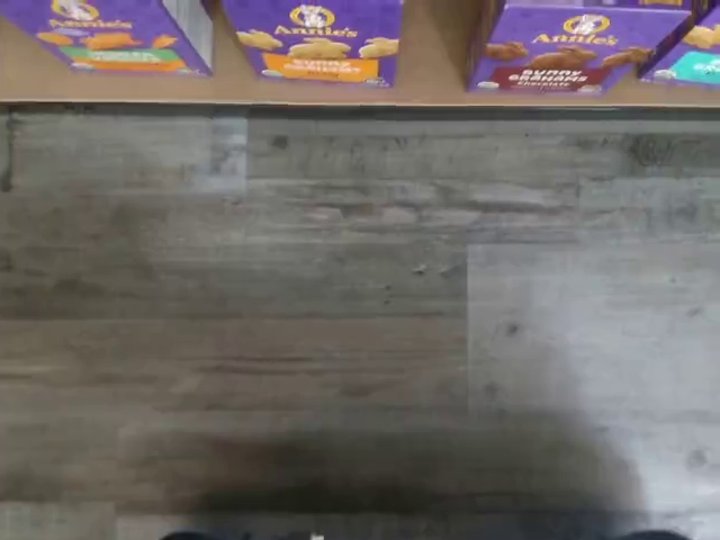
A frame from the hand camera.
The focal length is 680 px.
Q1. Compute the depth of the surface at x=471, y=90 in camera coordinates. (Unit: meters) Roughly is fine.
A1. 0.69 meters

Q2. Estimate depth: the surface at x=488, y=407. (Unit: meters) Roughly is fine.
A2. 0.75 meters

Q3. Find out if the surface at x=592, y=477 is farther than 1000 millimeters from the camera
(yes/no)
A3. No

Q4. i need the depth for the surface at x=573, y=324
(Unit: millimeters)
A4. 756 millimeters

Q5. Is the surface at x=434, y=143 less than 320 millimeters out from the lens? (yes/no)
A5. No

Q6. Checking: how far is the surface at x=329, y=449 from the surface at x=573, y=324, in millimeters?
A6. 304 millimeters

